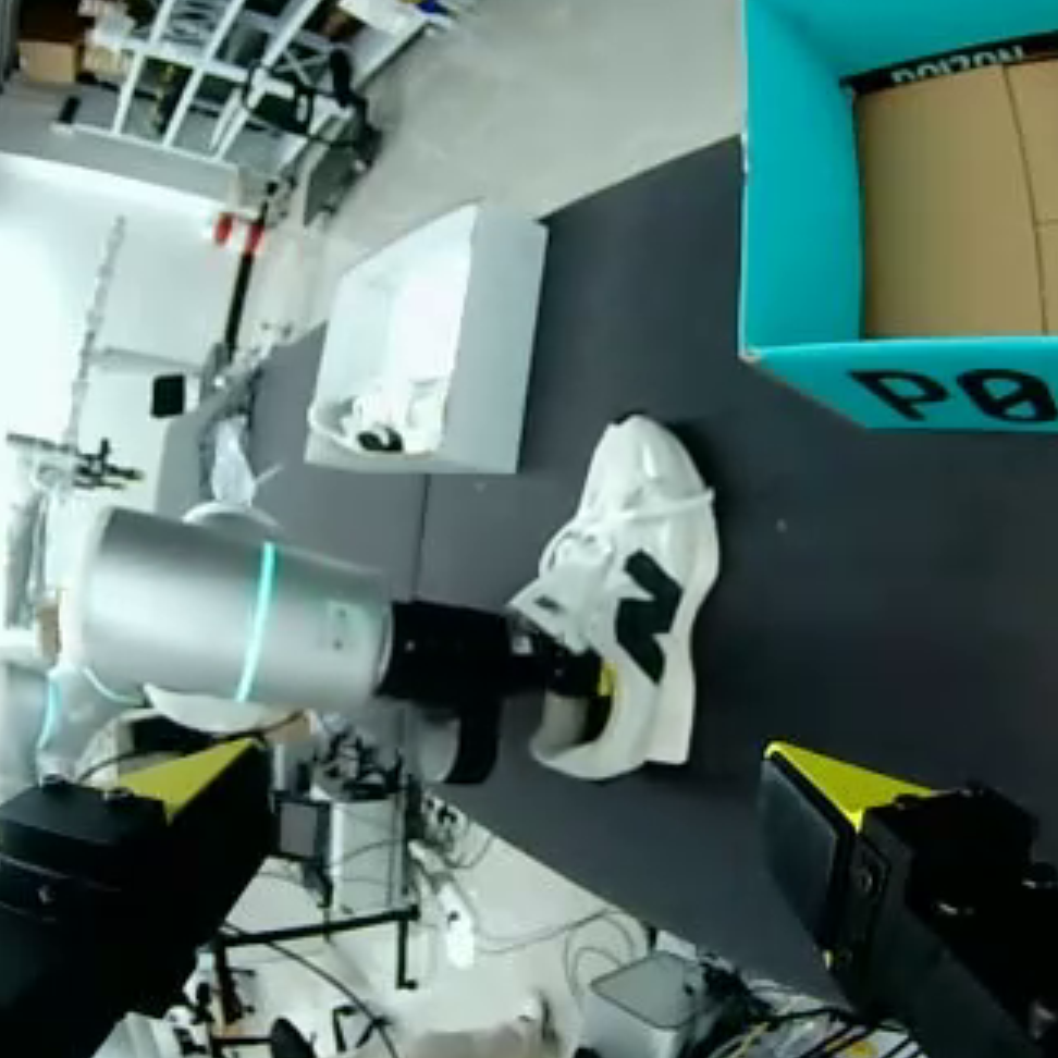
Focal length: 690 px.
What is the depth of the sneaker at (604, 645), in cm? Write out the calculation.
Actual size ≈ 28.1 cm
Endpoints: (584, 778), (639, 420)
Apparent size = √((639 − 584)² + (778 − 420)²) = 362 px
Distance from the camera = focal length × actual size / apparent size = 690 × 28.1 / 362 = 53.6 cm
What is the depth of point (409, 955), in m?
2.165
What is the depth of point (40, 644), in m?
1.301
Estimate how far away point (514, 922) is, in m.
1.776
